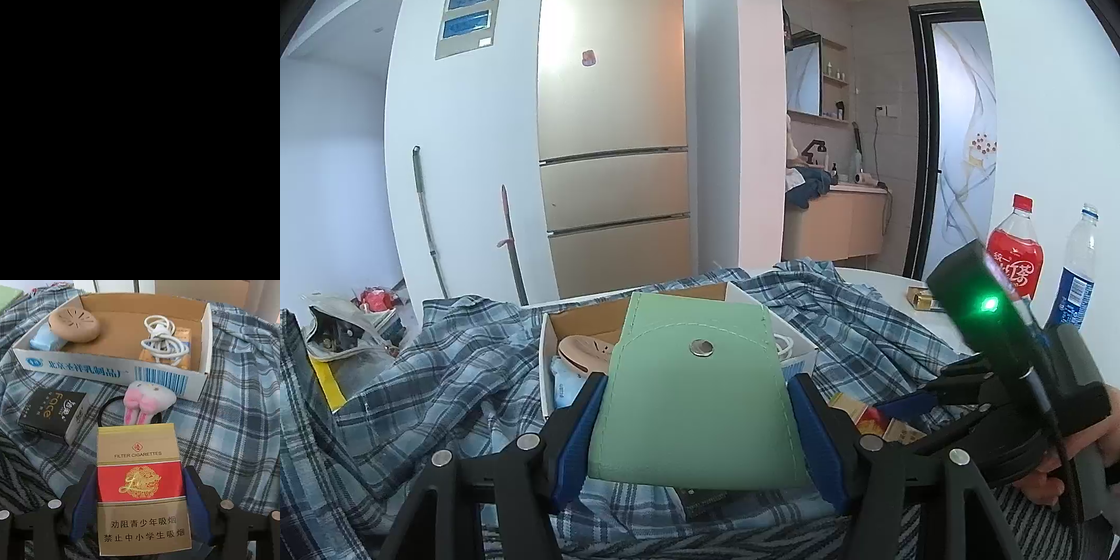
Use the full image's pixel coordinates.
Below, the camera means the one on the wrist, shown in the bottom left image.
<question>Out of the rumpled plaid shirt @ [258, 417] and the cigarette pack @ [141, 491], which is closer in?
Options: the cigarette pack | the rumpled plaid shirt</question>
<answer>the cigarette pack</answer>
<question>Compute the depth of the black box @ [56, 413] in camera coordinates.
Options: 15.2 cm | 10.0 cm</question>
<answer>15.2 cm</answer>
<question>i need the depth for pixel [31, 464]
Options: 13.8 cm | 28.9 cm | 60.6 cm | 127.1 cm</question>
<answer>13.8 cm</answer>
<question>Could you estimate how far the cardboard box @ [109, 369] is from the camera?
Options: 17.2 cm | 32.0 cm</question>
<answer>17.2 cm</answer>
